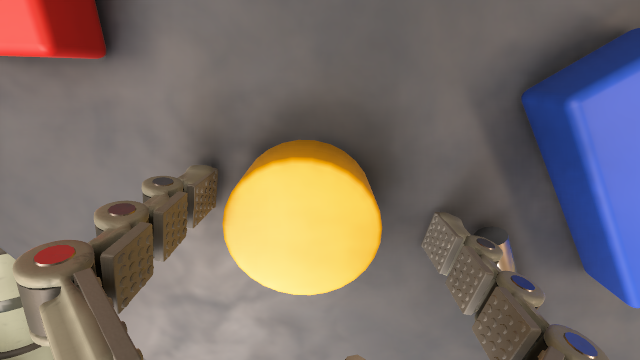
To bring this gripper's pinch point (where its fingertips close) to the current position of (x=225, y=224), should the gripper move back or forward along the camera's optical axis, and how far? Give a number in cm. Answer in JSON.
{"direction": "back", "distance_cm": 3.1}

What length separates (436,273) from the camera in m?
0.164

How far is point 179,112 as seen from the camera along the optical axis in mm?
130

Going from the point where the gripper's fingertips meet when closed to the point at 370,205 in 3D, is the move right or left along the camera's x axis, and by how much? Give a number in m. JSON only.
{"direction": "right", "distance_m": 0.018}

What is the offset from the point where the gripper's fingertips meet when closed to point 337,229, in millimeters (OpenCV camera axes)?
(5, 6, -30)

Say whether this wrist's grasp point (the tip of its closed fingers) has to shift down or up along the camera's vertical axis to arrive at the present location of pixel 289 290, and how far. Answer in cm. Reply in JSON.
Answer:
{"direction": "down", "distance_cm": 3.8}

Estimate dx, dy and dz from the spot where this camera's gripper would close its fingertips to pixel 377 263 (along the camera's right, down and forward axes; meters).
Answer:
(0.031, 0.034, 0.013)

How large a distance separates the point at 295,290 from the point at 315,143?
7.0 centimetres

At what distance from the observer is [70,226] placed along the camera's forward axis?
154mm

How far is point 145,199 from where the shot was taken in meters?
0.110

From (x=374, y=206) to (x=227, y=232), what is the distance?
0.209 ft

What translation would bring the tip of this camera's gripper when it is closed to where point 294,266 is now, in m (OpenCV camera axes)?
(-0.014, 0.024, -0.023)

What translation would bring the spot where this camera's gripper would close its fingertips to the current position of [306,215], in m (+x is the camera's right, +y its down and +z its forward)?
(-0.008, 0.000, -0.033)

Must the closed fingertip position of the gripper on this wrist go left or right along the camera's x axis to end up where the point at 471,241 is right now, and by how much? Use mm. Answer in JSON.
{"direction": "right", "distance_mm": 65}

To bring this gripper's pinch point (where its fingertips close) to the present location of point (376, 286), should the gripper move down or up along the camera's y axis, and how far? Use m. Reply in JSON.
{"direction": "down", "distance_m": 0.050}

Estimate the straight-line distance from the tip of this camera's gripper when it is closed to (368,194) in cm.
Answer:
4.1

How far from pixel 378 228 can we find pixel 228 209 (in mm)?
64

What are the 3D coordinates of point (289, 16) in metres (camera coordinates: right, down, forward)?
(-0.013, -0.068, 0.115)

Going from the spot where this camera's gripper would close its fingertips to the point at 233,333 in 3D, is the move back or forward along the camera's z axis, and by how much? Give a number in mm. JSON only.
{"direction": "forward", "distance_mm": 35}

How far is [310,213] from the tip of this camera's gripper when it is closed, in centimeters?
3.4
